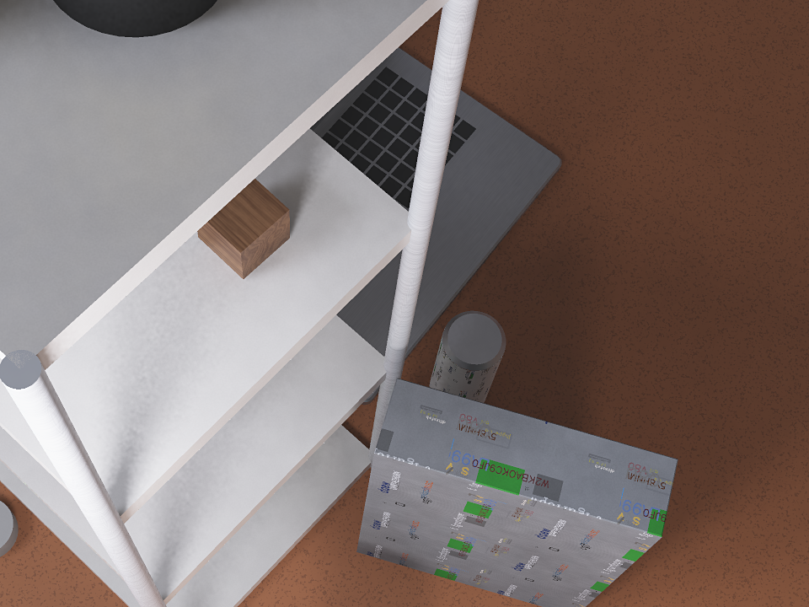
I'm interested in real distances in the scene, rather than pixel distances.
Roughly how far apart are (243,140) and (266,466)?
1.578ft

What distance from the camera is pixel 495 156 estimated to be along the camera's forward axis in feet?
4.420

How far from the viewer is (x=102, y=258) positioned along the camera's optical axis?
0.495 metres

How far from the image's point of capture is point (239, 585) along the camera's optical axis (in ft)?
3.839

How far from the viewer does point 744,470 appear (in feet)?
4.123

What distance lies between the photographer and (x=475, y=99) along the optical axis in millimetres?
1370

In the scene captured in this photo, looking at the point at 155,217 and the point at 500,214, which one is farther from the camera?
the point at 500,214

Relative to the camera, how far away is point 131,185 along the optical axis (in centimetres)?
50.7

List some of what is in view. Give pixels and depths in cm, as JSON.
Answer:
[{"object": "block", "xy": [248, 228], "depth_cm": 72.8}]

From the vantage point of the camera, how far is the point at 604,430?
126.2cm

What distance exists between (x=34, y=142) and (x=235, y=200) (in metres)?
0.228

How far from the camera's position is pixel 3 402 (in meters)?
0.720

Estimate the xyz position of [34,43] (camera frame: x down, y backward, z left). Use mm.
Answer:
(-99, -526, 141)

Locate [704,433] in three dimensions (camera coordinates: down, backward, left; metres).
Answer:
(0.119, -1.268, -0.275)

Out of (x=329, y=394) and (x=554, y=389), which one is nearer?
(x=329, y=394)

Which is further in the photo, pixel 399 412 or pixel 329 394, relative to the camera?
pixel 329 394

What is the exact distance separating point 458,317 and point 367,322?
0.146 m

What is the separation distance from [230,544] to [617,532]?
391mm
